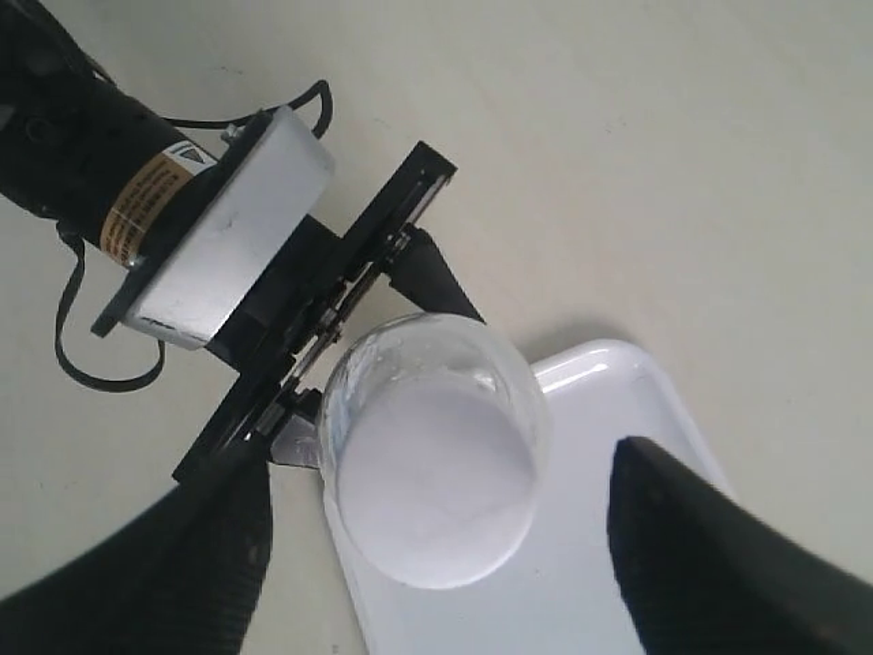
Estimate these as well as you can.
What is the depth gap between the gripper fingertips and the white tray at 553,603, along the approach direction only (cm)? 15.8 centimetres
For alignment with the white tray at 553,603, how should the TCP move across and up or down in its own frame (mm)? Right by 58 millimetres, down by 181 millimetres
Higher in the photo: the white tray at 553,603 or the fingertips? The fingertips
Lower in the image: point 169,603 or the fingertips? Point 169,603
